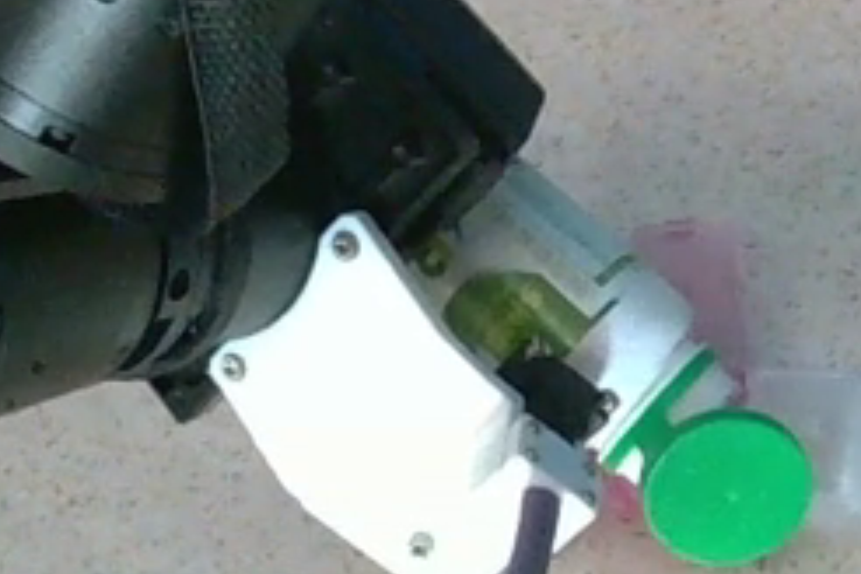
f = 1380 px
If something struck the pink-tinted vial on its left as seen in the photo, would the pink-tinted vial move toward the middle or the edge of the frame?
the edge
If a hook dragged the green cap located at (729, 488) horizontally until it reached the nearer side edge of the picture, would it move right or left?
right
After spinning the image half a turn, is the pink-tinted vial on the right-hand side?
no
